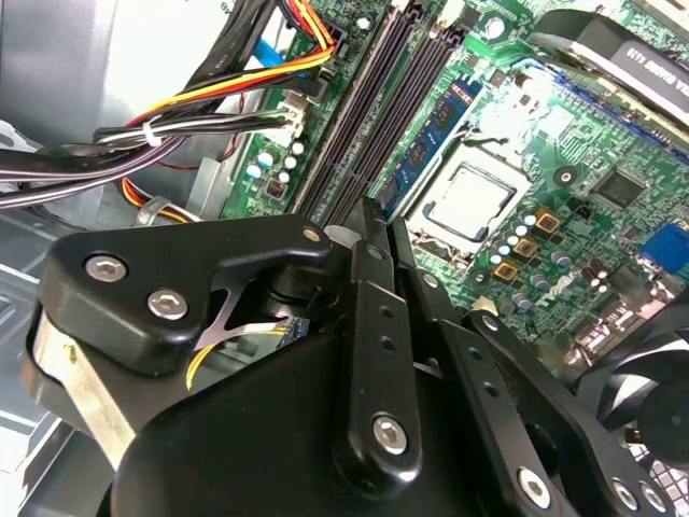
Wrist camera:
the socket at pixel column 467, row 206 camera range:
23.2 cm
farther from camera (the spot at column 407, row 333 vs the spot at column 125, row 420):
the spot at column 407, row 333
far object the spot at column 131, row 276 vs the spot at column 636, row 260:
the spot at column 636, row 260
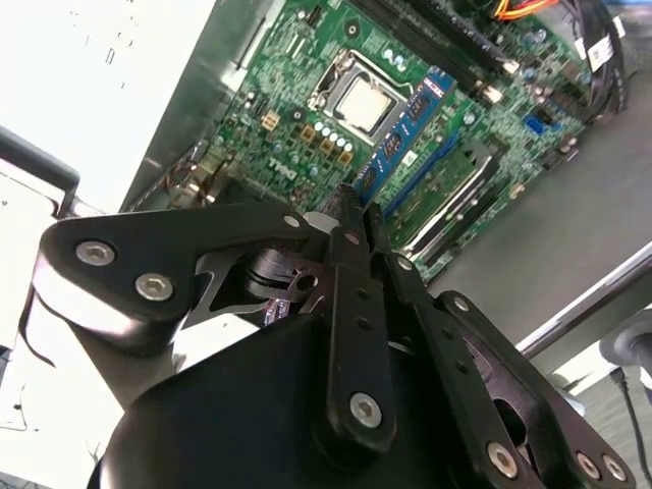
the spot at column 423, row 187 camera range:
32.2 cm
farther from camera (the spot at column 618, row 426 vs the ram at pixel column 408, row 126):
the spot at column 618, row 426
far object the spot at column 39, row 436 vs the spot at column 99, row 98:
the spot at column 39, row 436
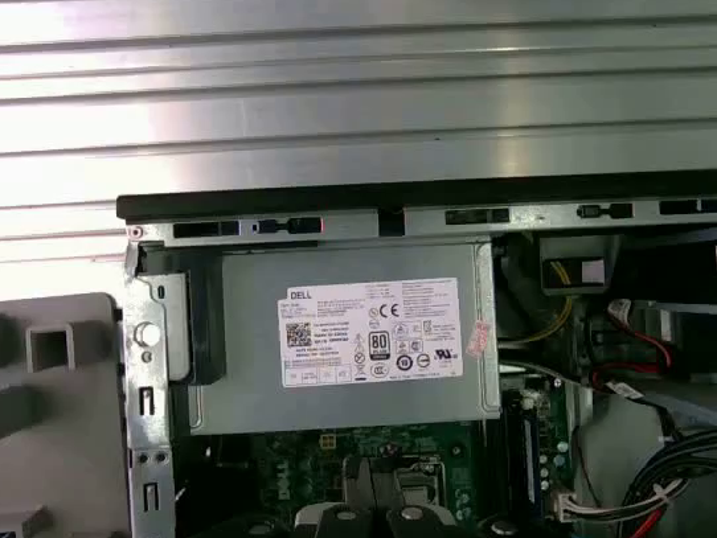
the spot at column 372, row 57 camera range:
38.9 cm
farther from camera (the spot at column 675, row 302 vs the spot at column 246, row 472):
the spot at column 246, row 472
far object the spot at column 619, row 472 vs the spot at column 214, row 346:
the spot at column 619, row 472
